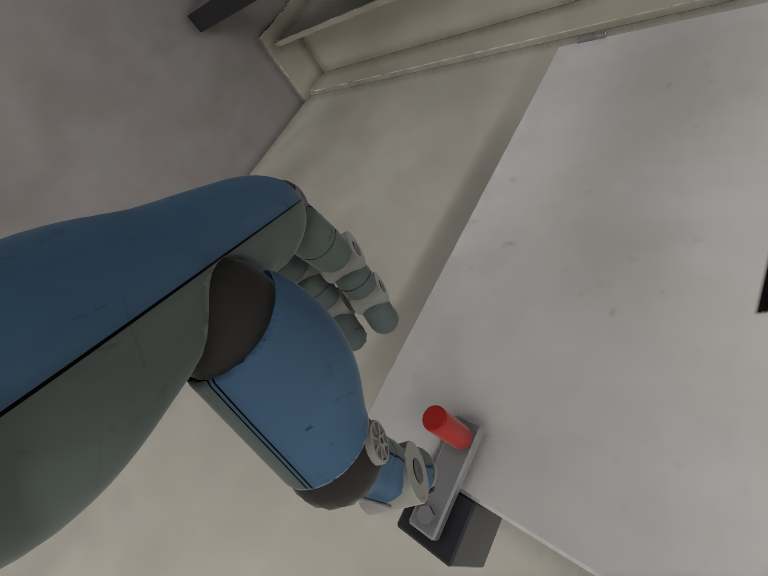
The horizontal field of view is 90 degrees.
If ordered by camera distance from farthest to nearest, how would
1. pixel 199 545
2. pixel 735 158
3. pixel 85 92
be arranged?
pixel 85 92 → pixel 199 545 → pixel 735 158

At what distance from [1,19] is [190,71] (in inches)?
19.29

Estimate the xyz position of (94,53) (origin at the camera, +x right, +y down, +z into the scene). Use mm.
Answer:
(-897, -727, 1194)

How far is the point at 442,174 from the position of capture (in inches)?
38.76

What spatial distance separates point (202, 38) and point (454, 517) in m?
1.70

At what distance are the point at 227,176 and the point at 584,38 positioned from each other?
1357 millimetres

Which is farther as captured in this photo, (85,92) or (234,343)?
(85,92)

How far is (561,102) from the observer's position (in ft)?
1.80

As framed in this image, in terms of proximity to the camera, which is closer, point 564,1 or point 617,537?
point 617,537

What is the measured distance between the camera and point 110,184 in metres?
1.29

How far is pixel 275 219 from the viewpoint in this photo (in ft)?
0.50

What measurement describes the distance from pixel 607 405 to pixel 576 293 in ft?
0.37

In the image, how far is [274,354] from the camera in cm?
11.3

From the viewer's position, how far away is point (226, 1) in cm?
120.3

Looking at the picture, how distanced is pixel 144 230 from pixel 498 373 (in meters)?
0.35

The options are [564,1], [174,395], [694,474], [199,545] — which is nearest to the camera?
[174,395]

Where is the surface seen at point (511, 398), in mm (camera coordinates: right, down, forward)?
(121, 105, 367)

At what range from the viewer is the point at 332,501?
0.459 ft

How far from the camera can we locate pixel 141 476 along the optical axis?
3.105 feet

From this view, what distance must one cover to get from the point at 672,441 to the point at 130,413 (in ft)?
1.17

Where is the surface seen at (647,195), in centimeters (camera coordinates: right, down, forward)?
(27.9, -9.8, 40.8)

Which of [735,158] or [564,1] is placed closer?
[735,158]

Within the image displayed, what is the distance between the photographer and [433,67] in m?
1.31
